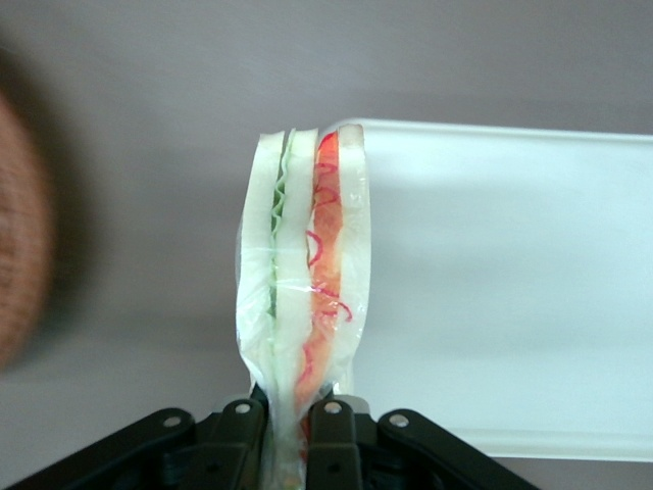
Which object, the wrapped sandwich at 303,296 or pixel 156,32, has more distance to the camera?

pixel 156,32

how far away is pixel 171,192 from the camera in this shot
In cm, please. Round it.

28

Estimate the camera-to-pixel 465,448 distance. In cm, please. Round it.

10

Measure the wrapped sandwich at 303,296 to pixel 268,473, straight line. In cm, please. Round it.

6

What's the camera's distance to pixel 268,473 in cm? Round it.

12

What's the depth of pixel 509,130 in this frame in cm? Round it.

26

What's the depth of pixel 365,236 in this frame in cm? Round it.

15

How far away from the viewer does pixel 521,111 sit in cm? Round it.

26

